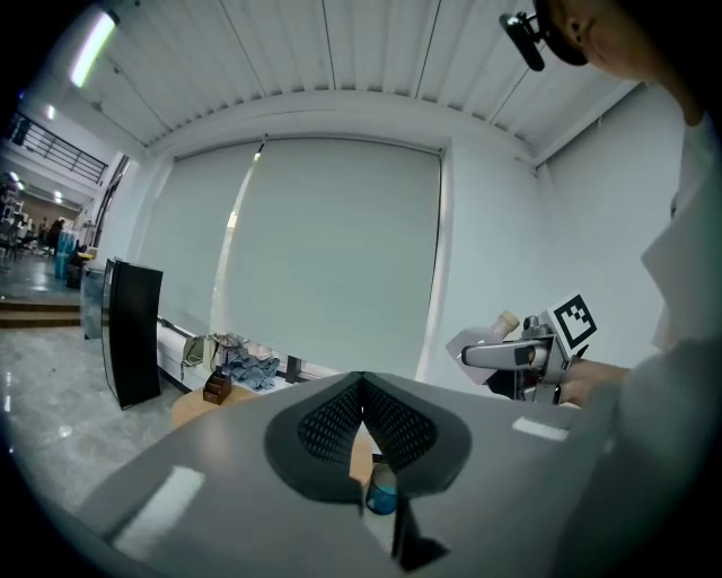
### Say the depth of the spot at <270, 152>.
133.1 centimetres

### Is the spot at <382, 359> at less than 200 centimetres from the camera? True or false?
True

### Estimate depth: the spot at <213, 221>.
129.4 centimetres

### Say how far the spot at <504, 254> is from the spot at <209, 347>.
221.4 centimetres

